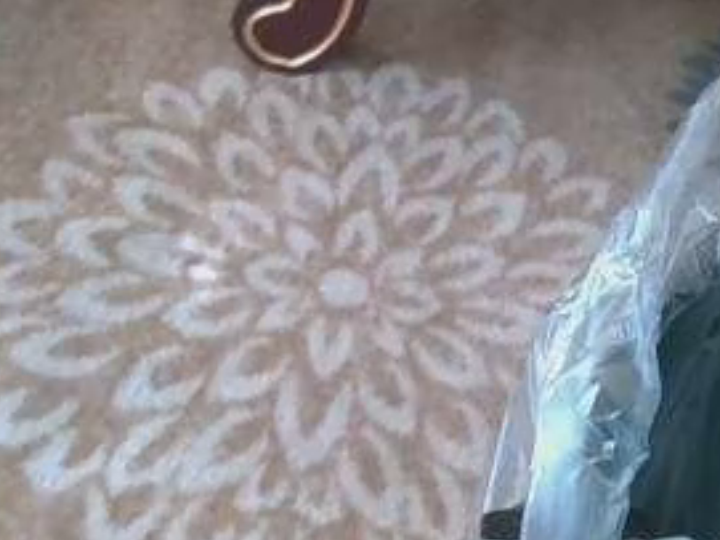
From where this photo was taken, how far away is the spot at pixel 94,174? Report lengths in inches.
Approx. 28.3 inches
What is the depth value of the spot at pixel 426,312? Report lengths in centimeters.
Approx. 67.9 centimeters
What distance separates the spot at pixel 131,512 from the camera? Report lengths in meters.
Approx. 0.579 meters
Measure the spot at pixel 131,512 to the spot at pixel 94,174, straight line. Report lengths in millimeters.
Approx. 243 millimeters
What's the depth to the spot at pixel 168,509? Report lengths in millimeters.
Approx. 582 millimeters
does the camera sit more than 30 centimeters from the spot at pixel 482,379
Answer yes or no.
Yes
